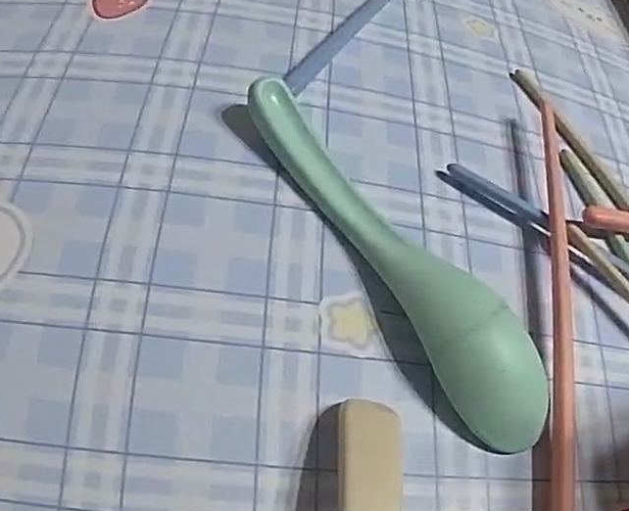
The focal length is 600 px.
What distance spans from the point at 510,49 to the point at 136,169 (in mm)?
196

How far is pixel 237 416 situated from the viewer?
15.7 cm

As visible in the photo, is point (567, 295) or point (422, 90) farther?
point (422, 90)

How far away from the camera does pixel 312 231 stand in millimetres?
195

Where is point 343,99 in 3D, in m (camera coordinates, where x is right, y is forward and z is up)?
(0.010, 0.233, 0.062)

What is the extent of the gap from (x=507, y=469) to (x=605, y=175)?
5.79 inches

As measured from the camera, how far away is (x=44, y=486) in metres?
0.136

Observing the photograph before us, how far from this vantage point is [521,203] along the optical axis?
8.45 inches

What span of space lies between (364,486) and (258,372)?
0.149 feet

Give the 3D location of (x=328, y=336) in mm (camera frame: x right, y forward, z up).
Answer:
(4, 176, -24)

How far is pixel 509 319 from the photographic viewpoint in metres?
0.172

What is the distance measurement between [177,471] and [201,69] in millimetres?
151

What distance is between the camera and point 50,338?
6.21 inches

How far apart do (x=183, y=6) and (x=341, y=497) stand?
0.695 ft

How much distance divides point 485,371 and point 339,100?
12.2 centimetres

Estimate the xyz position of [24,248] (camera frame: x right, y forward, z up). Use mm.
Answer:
(-88, 171, 6)

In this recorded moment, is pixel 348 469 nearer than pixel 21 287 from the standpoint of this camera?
Yes

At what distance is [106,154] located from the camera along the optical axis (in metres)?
0.195

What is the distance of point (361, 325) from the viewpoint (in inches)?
7.10

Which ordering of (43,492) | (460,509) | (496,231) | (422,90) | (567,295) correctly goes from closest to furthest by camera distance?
(43,492)
(460,509)
(567,295)
(496,231)
(422,90)

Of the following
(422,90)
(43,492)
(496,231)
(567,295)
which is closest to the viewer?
(43,492)

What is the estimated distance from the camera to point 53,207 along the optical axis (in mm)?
180

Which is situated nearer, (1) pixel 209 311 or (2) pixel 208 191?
(1) pixel 209 311
